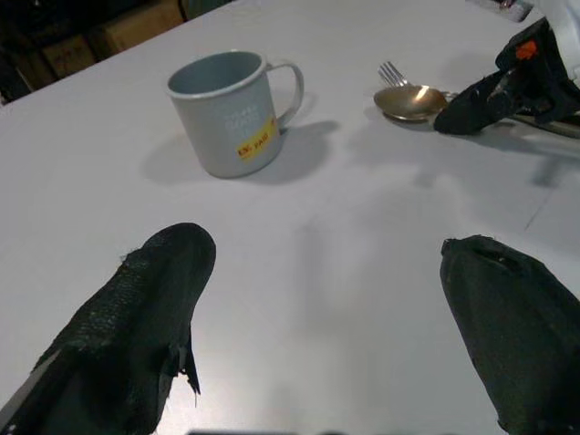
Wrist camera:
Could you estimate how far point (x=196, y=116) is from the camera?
27.4 cm
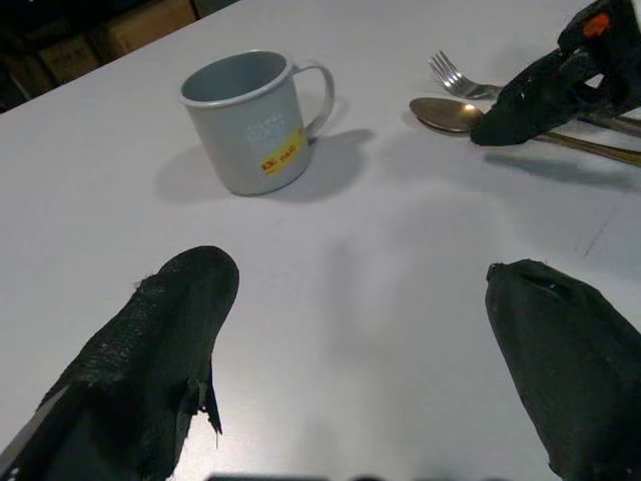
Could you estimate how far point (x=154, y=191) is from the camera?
34.1 cm
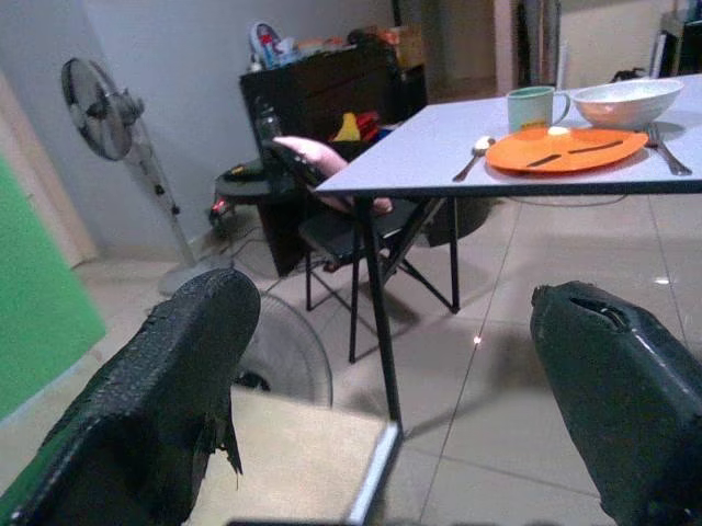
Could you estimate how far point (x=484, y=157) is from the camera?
76.9 cm
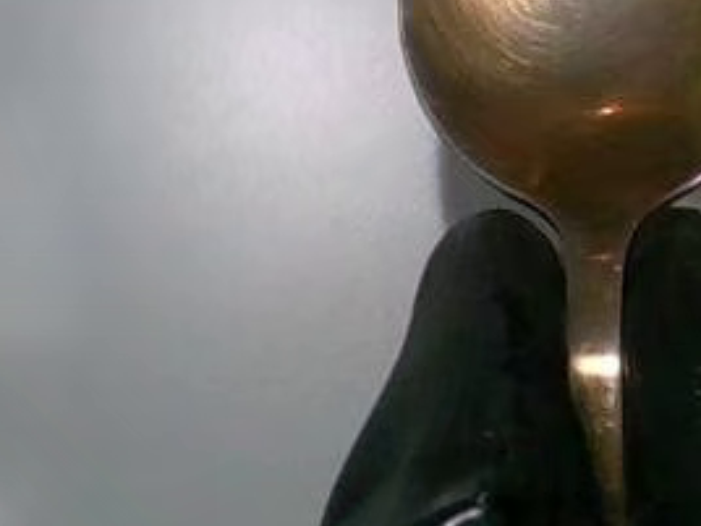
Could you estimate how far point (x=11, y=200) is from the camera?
12.7 cm
